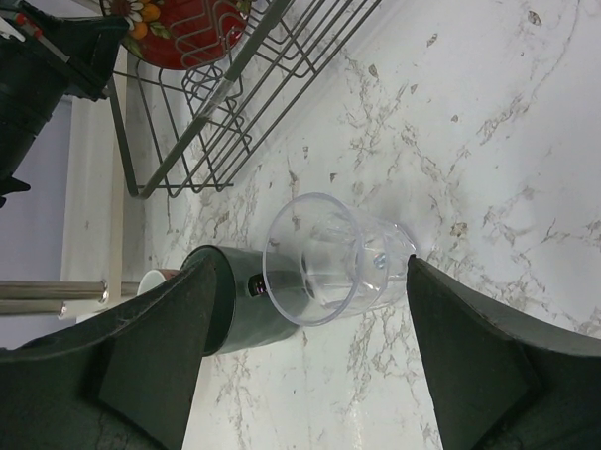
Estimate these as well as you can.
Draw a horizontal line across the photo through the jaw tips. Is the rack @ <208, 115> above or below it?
above

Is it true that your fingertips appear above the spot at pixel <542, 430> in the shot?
yes

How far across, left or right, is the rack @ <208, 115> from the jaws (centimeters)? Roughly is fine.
left 8 cm

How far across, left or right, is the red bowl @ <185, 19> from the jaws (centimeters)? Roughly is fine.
left 13 cm

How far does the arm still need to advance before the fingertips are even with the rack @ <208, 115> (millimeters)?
179 mm

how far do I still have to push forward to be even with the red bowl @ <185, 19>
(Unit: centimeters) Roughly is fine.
33 cm

